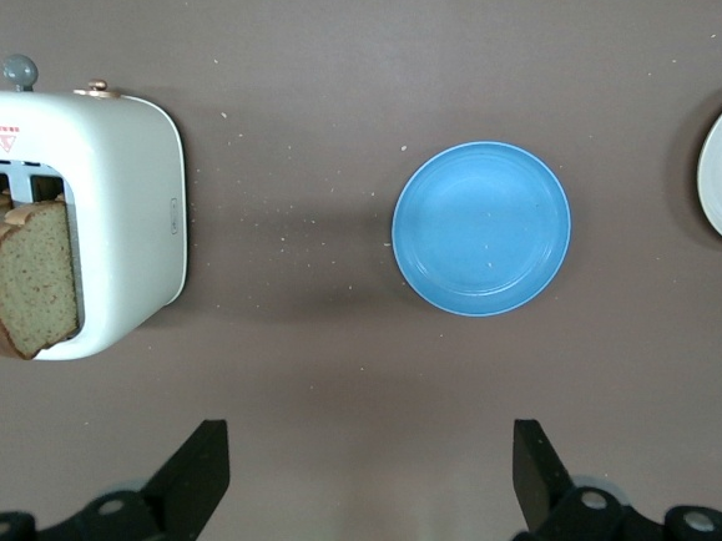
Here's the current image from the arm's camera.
Operator: Suppose someone pokes the toaster so it slides right in the picture; does it go away from the centre or toward the centre of the frame?
Robot: toward the centre
Operator: Measuring sideways from the toaster, which edge of the frame, right or left, could a ruler reach in the shortest distance?
Robot: left
